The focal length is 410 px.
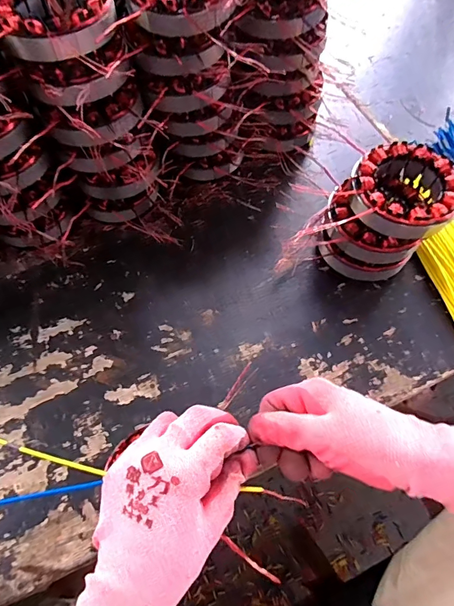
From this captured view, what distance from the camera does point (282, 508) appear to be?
0.811 metres

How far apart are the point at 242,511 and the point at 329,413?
0.642 m

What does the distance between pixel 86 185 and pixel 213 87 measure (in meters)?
0.149

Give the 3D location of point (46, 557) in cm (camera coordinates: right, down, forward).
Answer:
(-13.1, 18.5, 28.6)

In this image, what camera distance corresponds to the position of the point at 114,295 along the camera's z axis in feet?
1.287

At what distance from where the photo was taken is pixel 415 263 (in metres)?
0.422

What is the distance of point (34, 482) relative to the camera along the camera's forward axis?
311 mm

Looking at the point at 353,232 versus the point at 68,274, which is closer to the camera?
the point at 353,232

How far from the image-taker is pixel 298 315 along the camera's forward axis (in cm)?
39.2

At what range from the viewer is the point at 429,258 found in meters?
0.406

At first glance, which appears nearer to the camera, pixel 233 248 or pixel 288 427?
pixel 288 427

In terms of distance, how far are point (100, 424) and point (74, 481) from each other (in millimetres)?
46

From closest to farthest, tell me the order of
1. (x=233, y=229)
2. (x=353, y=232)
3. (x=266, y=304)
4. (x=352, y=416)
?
(x=352, y=416) < (x=353, y=232) < (x=266, y=304) < (x=233, y=229)

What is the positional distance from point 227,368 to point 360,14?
1.868 feet

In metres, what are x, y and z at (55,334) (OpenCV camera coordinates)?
(-0.160, 0.030, 0.371)

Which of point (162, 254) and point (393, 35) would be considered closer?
point (162, 254)

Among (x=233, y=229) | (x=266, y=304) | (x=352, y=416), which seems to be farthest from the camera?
(x=233, y=229)

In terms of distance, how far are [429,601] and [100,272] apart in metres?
0.454

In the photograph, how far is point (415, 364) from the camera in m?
0.373

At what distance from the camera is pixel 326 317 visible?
392 millimetres

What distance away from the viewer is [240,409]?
346 millimetres

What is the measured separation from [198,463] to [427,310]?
27.4cm

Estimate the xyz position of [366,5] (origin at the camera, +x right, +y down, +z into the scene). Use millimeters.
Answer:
(204, -437, 615)
